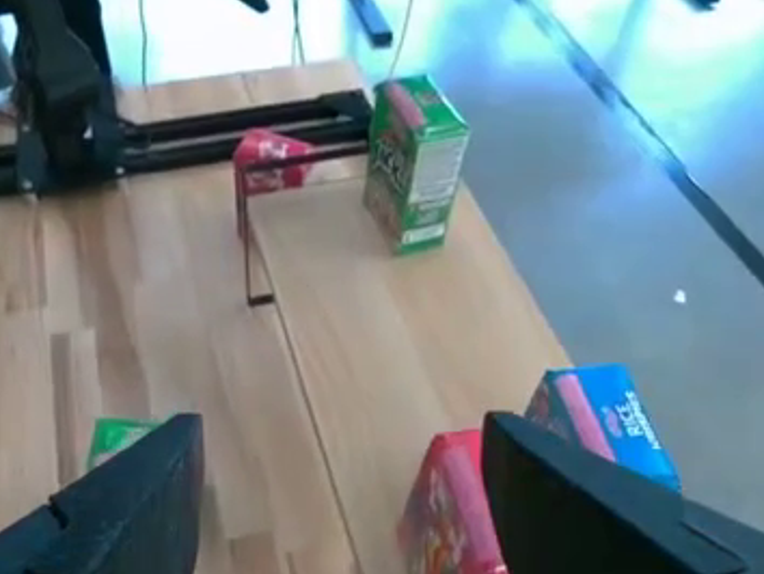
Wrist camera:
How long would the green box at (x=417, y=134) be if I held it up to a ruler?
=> 13.6 centimetres
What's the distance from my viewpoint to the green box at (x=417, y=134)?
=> 48.6 centimetres
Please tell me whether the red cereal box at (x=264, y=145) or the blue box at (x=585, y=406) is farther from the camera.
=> the red cereal box
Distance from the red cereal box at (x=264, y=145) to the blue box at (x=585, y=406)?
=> 44.8 centimetres
